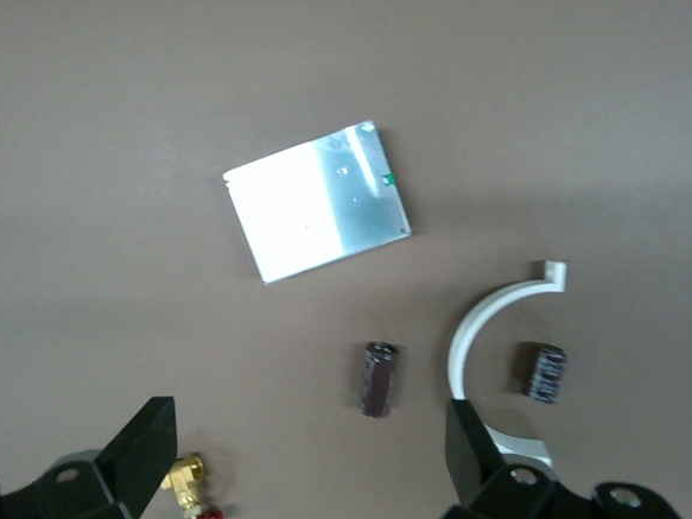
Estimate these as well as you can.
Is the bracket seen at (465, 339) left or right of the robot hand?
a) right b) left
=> a
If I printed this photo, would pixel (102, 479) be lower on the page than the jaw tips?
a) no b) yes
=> b
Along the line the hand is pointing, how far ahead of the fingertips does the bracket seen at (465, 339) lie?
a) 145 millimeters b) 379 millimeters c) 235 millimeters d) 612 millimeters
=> c
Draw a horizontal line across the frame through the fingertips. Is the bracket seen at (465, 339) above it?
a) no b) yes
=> b
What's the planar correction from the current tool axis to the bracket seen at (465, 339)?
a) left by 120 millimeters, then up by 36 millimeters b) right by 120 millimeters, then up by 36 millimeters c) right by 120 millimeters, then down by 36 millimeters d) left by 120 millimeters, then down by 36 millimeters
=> c
